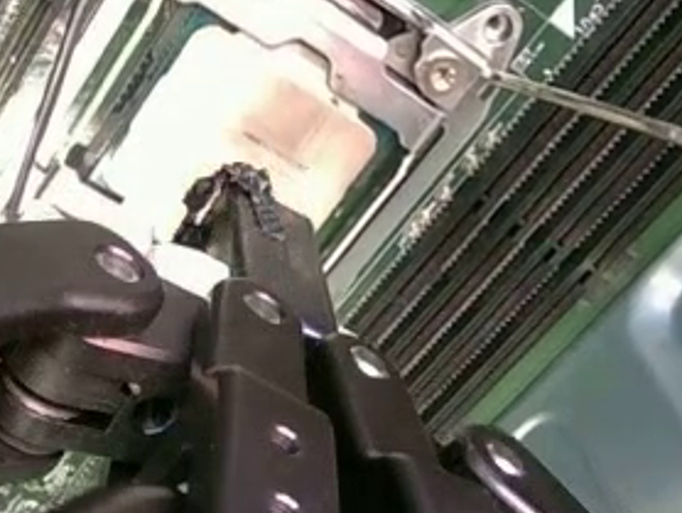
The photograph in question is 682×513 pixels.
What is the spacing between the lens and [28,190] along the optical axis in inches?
7.64

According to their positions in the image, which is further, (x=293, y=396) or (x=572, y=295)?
(x=572, y=295)

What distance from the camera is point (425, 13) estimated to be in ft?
0.632

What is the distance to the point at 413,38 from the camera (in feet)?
0.637

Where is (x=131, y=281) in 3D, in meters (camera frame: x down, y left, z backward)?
(0.003, 0.025, -0.114)

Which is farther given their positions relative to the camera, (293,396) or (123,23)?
(123,23)

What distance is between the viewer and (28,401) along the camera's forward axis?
10.7cm

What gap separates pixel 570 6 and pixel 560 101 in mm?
25

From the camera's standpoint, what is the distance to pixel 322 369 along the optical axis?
132 mm

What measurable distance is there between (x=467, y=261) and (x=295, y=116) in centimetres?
5.3

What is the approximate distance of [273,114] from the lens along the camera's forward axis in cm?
19.1

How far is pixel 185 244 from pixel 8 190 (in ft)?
0.176

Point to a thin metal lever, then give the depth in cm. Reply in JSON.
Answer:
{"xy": [634, 119], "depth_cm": 20.4}

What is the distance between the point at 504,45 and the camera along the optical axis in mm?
199

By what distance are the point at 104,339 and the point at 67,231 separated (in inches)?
0.60

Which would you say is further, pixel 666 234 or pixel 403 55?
pixel 666 234

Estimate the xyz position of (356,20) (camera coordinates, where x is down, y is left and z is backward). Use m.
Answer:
(-0.044, -0.002, -0.187)

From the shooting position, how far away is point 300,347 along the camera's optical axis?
12.7 cm
